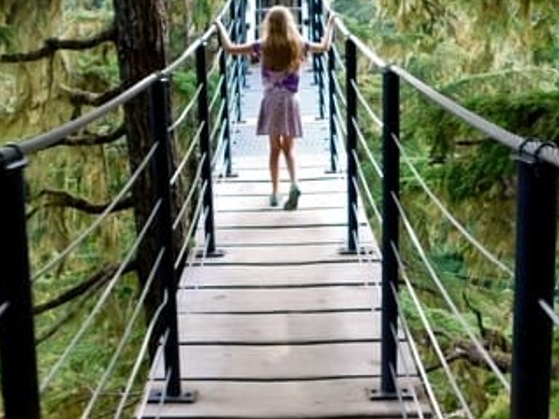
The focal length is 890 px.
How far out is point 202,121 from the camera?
4.31m

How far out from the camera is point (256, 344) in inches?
144

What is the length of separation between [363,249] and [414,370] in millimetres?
1522

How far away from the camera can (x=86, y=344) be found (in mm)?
5833

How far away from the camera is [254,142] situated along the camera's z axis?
25.5 ft

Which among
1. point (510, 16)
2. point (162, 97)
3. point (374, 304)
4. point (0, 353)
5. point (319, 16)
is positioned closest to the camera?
point (0, 353)

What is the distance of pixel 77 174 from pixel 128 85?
179 centimetres

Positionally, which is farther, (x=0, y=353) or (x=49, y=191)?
(x=49, y=191)

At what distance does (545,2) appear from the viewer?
4518mm

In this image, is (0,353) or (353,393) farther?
(353,393)

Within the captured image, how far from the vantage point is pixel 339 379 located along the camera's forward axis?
131 inches

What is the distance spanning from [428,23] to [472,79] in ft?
4.93

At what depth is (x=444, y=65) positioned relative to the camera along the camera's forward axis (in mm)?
9989

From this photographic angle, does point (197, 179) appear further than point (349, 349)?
Yes

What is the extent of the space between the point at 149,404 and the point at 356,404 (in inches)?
28.7

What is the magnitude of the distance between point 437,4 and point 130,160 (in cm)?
375

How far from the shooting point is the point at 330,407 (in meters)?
3.11

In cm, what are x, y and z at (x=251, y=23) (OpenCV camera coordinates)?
(-29, -193, 919)

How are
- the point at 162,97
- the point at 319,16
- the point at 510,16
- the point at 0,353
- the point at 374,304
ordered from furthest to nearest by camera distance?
the point at 319,16
the point at 510,16
the point at 374,304
the point at 162,97
the point at 0,353

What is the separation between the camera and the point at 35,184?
6057 millimetres

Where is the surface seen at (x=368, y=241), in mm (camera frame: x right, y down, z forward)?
(467, 165, 4713)

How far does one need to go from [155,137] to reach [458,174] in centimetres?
112

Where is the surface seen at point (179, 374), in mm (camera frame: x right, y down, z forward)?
(-368, 604, 3274)
